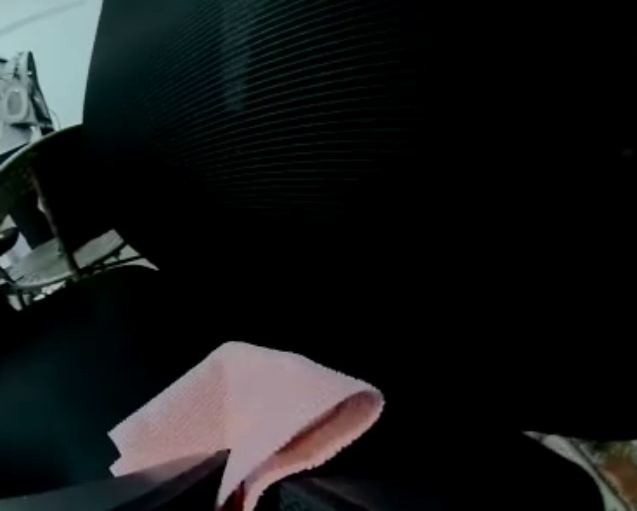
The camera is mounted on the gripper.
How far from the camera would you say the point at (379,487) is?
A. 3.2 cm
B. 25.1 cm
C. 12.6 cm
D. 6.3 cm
D

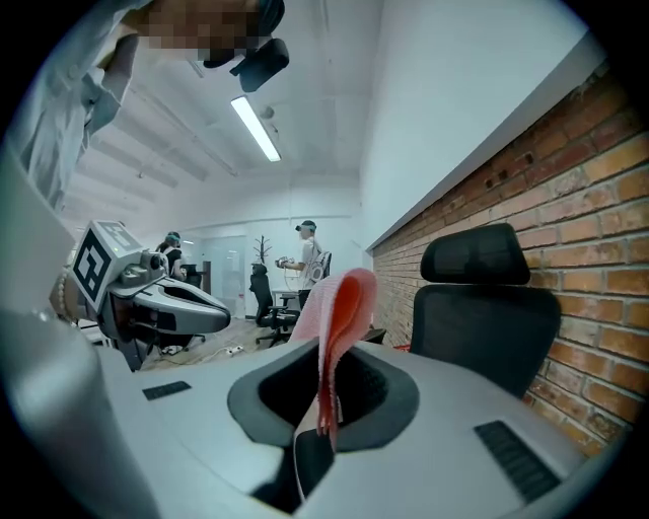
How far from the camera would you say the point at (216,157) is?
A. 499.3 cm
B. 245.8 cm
B

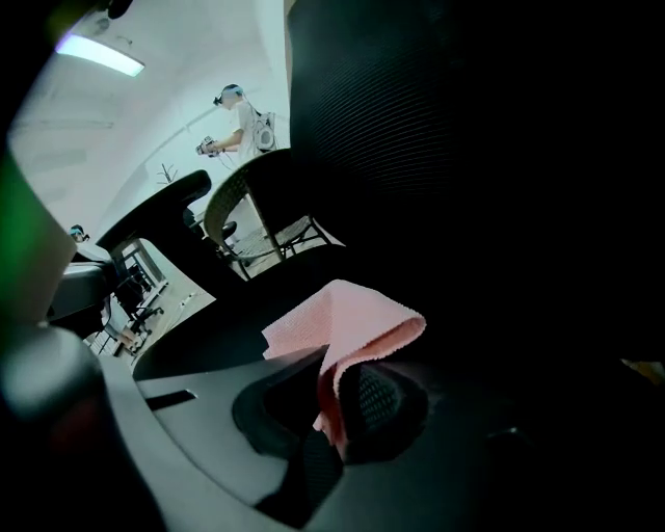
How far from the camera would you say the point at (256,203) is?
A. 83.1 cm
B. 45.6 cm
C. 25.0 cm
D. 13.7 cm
B

